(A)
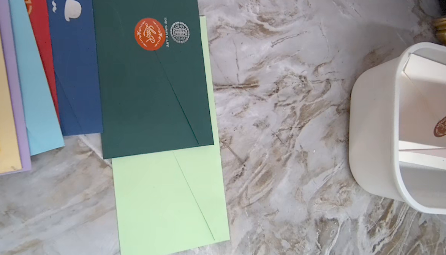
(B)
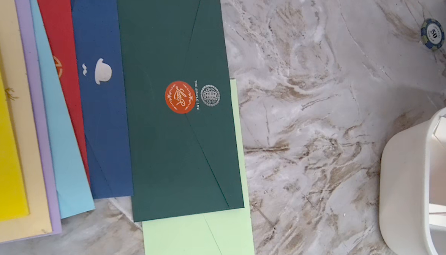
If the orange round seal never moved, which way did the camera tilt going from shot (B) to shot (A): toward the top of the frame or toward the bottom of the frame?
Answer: toward the bottom of the frame
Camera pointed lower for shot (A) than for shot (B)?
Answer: yes
